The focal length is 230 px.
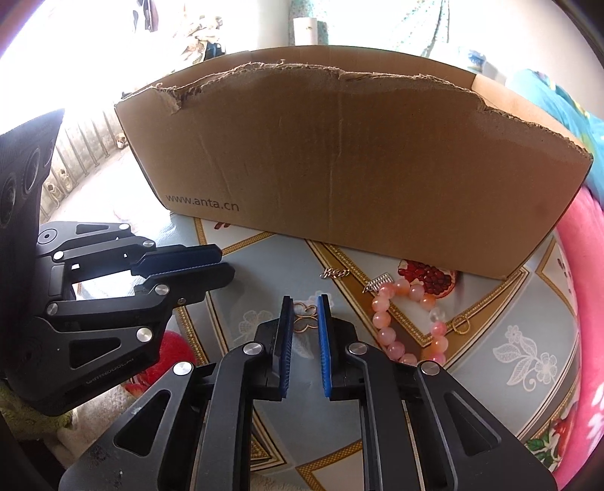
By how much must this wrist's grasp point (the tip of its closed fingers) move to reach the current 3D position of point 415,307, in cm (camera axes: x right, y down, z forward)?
(6.5, 0.1, 0.2)

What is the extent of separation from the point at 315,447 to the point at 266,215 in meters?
0.151

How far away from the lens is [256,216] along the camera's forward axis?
0.550ft

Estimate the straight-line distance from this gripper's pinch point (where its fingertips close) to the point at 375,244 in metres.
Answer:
0.061

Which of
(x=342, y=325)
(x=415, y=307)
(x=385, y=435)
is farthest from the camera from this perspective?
(x=415, y=307)

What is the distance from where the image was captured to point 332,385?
0.066m

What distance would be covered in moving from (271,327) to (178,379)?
0.157ft

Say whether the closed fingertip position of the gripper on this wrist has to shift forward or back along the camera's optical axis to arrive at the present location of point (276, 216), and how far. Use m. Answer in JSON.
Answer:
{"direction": "forward", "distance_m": 0.030}

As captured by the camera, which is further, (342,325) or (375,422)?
(342,325)

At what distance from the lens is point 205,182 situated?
0.154 meters

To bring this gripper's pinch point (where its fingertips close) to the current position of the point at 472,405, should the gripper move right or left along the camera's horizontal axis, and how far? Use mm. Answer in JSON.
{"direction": "right", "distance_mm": 49}

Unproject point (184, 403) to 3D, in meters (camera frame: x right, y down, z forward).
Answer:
(-0.039, 0.049, 0.053)

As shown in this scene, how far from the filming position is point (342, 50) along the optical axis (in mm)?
202

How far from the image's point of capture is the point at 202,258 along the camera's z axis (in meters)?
0.137

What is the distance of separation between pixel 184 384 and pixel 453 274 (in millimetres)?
167

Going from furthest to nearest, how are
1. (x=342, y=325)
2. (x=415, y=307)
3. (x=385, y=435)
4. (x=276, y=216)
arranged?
(x=276, y=216) > (x=415, y=307) > (x=342, y=325) > (x=385, y=435)

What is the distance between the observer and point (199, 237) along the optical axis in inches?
7.17

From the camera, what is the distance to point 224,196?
16.0cm

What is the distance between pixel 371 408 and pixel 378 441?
0.012 meters

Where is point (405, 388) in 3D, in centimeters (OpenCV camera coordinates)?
(3.4, 4.9, 6.5)

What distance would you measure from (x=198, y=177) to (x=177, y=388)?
141 millimetres

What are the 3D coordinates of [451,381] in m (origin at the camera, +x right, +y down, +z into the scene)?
(0.048, 0.045, 0.058)

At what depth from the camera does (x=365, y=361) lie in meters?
0.071

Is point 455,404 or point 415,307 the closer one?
point 455,404

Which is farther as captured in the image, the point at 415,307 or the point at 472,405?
the point at 415,307

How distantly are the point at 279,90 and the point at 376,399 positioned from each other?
0.403 ft

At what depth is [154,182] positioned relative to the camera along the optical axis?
0.171 meters
